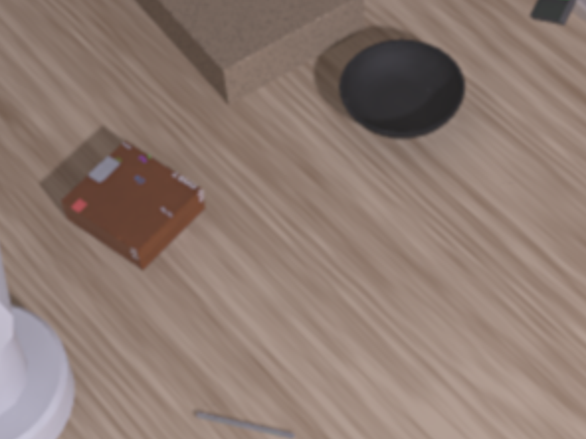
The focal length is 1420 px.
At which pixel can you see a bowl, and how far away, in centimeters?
(402,87), 114.8 centimeters

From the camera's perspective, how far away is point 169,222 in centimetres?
105.8

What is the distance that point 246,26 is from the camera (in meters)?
1.144

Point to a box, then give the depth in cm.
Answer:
(133, 204), 106.6 cm

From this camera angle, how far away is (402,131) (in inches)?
44.12

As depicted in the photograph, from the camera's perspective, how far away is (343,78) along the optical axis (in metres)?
1.128

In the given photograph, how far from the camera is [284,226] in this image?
3.543 feet

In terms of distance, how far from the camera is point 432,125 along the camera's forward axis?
1118 millimetres

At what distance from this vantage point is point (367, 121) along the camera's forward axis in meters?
1.124

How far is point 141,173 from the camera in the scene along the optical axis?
108.3 centimetres
